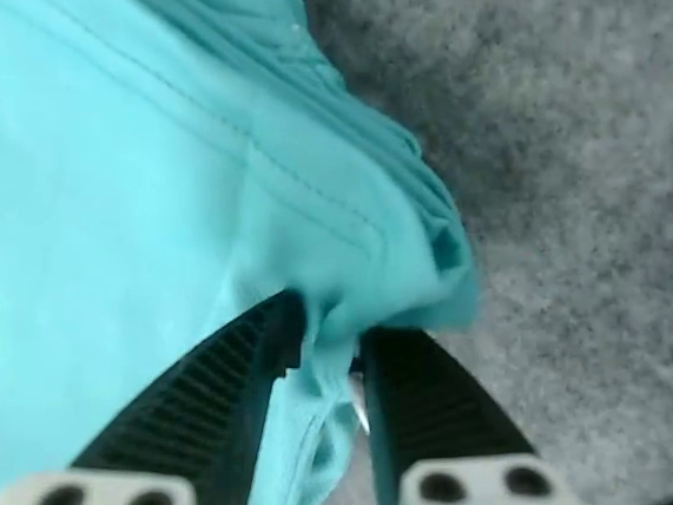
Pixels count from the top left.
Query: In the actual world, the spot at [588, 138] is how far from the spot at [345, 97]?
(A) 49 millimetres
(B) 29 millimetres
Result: (A) 49 millimetres
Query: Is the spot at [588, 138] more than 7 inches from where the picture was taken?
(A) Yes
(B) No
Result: (B) No
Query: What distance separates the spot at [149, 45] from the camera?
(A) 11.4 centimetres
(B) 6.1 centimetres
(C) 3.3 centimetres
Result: (A) 11.4 centimetres
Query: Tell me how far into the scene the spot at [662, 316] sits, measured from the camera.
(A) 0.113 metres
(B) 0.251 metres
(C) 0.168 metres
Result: (A) 0.113 metres
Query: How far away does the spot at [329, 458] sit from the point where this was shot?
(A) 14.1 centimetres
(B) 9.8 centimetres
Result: (A) 14.1 centimetres
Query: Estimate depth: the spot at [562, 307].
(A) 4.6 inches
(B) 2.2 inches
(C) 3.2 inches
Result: (A) 4.6 inches
